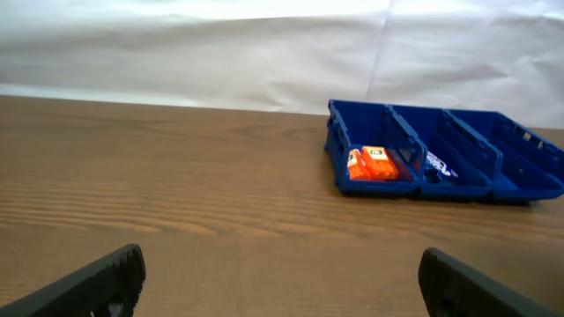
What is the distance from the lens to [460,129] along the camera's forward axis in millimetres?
425

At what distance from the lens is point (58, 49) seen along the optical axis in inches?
21.04

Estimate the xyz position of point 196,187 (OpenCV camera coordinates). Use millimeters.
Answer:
(-107, 38, 382)

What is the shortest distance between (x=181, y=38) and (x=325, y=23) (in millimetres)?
264

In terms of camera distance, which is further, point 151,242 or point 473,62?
point 473,62

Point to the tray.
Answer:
[458, 180]

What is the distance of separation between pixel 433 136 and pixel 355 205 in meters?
0.224

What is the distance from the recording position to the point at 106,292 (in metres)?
0.082

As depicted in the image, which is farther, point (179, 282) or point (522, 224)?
point (522, 224)

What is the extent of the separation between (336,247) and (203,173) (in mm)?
211

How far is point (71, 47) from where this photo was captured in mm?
533

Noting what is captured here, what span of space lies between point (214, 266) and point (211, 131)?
0.288 meters

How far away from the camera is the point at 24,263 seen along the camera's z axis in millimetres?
269

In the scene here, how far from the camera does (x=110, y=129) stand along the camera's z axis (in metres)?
0.498

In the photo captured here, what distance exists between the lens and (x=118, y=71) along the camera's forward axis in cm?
55.5

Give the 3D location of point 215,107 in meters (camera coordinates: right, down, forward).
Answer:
(-0.126, -0.108, 0.597)

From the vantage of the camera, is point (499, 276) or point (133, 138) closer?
point (499, 276)

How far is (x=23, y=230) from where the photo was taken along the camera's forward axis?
0.986 ft
